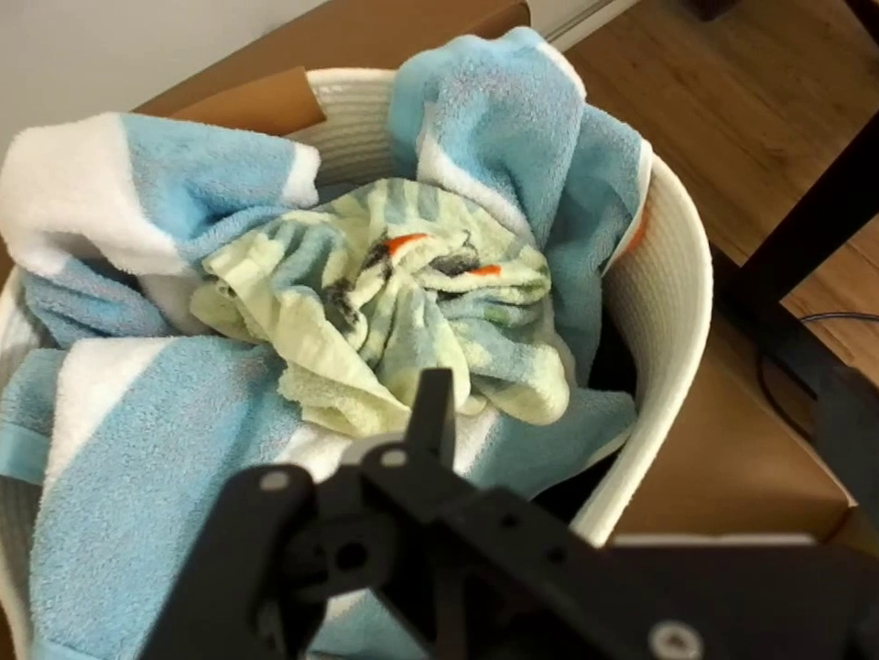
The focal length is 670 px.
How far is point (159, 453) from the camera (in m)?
0.328
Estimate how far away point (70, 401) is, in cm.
31.8
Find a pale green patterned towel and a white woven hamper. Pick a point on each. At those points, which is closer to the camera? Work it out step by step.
Pale green patterned towel: pixel (389, 287), depth ≈ 36.3 cm
White woven hamper: pixel (658, 282), depth ≈ 45.4 cm
Depths: 36.3 < 45.4
Closer to the camera: pale green patterned towel
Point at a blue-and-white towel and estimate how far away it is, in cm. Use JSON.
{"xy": [141, 409], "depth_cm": 32.9}
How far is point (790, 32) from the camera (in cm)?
154.3
